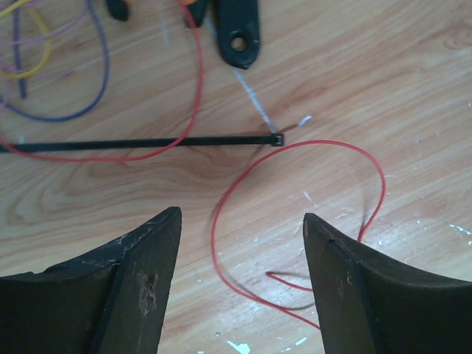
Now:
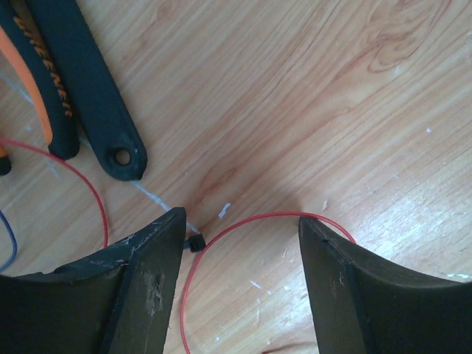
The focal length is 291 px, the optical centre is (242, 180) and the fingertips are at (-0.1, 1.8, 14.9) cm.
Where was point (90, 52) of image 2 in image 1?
out of view
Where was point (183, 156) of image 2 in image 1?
[287, 63]
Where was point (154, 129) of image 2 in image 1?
[272, 31]
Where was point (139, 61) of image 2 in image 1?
out of view
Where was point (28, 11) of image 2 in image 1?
out of view
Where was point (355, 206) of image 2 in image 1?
[403, 149]
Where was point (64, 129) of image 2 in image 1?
out of view
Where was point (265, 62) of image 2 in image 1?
[376, 10]
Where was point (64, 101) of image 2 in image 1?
out of view
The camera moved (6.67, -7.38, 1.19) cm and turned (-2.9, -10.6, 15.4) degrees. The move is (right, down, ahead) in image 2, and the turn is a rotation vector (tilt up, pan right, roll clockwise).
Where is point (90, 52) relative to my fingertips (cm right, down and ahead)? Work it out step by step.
In image 1: out of view, so can't triangulate
Estimated depth ≈ 13.2 cm
Right of the camera = (x - centre x) · depth / focal length = (90 - 242) · 13.2 / 291 = -6.9 cm
Down from the camera = (y - centre y) · depth / focal length = (52 - 180) · 13.2 / 291 = -5.8 cm
Offset = (right, down, depth) - fingertips = (-6.9, -5.8, 13.2) - (-0.1, 1.8, 14.9) = (-6.8, -7.6, -1.7) cm
Between the fingers? no
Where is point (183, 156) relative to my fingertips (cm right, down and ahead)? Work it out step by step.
In image 1: (287, 63)
Lens distortion: small
With the camera's turn undone = (287, 63) rotated by (2.9, 10.6, -15.4) degrees = (308, 25)
Shift in y = 25 - 156 = -131 px
Pixels from centre = 25 - 180 = -155 px
Depth = (focal length · move down - pixels from centre · move ahead) / shift = (291 · (-7.38) - (-155) · 1.19) / (-131) = (-2147.58 - (-184.45)) / (-131) = -1963.13 / (-131) = 15.0 cm
Right of the camera = (x - centre x) · depth / focal length = (183 - 242) · 15.0 / 291 = -3.0 cm
Down from the camera = (y - centre y) · depth / focal length = (156 - 180) · 15.0 / 291 = -1.2 cm
Offset = (right, down, depth) - fingertips = (-3.0, -1.2, 15.0) - (-0.1, 1.8, 14.9) = (-2.9, -3.0, 0.1) cm
Between the fingers? no
